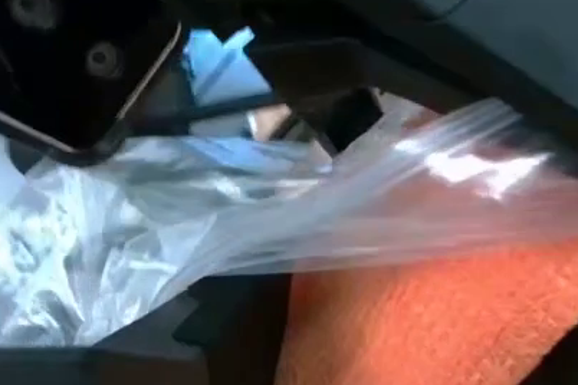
<question>Would you say the bandage at (447,313) is less than 2 centimetres from the gripper's fingertips? Write 1 for yes and 0 for no.</question>
<answer>0</answer>
